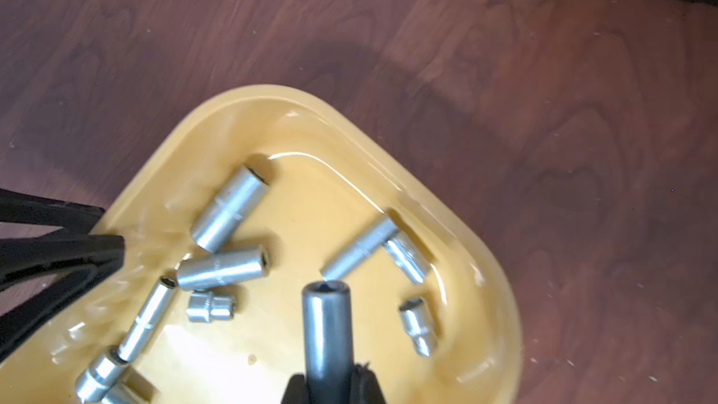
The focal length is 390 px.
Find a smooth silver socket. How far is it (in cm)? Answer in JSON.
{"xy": [246, 189], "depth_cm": 20.5}
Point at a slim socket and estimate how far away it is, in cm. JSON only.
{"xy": [157, 301], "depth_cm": 21.3}
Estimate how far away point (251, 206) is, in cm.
21.0
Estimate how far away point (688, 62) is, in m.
0.20
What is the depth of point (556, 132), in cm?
20.4
